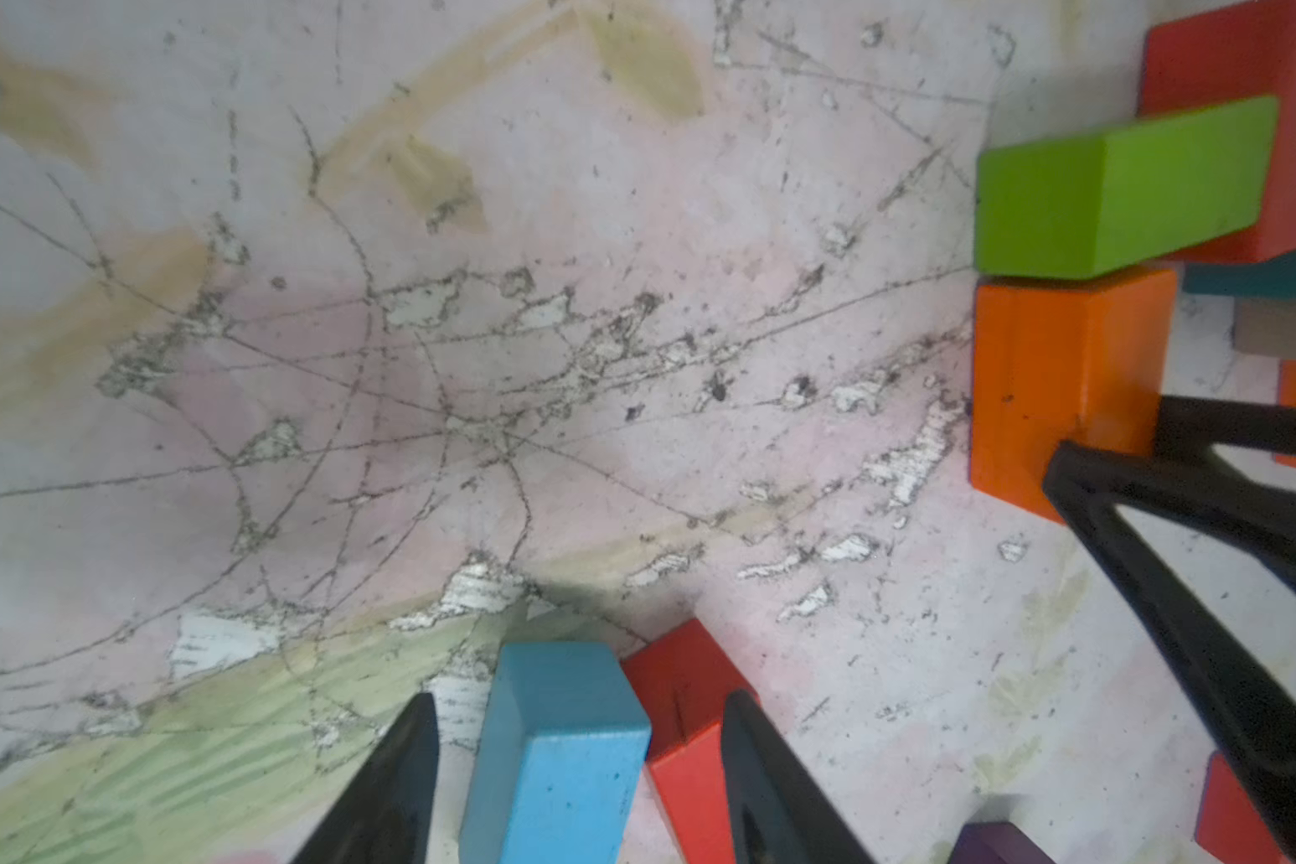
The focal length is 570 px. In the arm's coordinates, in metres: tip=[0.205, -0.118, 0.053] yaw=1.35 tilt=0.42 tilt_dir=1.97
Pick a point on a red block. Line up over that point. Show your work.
Red block: at (685, 701)
Where the gripper would land: (521, 592)
Offset right in the image ≈ 0.033 m
Offset up in the image ≈ -0.021 m
Image right, in the arm's axes = (cos(yaw), sin(yaw)) = (cos(1.35), sin(1.35)) = (0.219, 0.976)
Image up, in the arm's axes = (-sin(yaw), cos(yaw)) = (-0.976, 0.219)
Move = offset right × image right + offset up × image up = 0.033 × (0.219, 0.976) + (-0.021) × (-0.976, 0.219) = (0.028, 0.028) m
Target = tip + move = (0.205, -0.118) + (0.028, 0.028) = (0.233, -0.090) m
Distance to move = √(0.028² + 0.028²) = 0.040 m
Lined up before the move (within 0.02 m)? 0.040 ≥ 0.02, so no
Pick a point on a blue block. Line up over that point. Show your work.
Blue block: at (553, 769)
Where the gripper would land: (521, 592)
Offset right in the image ≈ -0.001 m
Offset up in the image ≈ -0.021 m
Image right, in the arm's axes = (cos(yaw), sin(yaw)) = (cos(1.35), sin(1.35)) = (0.219, 0.976)
Image up, in the arm's axes = (-sin(yaw), cos(yaw)) = (-0.976, 0.219)
Move = offset right × image right + offset up × image up = -0.001 × (0.219, 0.976) + (-0.021) × (-0.976, 0.219) = (0.020, -0.006) m
Target = tip + move = (0.205, -0.118) + (0.020, -0.006) = (0.225, -0.124) m
Distance to move = √(0.020² + (-0.006)²) = 0.021 m
Lined up before the move (within 0.02 m)? 0.021 ≥ 0.02, so no
